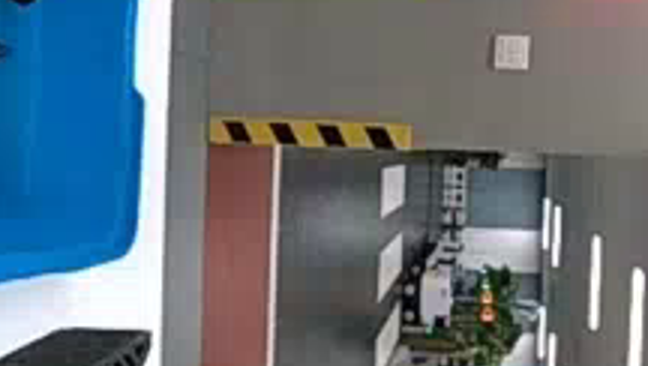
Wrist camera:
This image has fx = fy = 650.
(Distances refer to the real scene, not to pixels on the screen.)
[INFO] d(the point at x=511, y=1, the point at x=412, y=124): 0.56 metres
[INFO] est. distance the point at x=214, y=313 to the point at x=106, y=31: 2.72 metres
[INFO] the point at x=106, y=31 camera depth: 0.47 metres
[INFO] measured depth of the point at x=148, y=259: 0.67 metres
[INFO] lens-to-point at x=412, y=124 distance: 2.31 metres
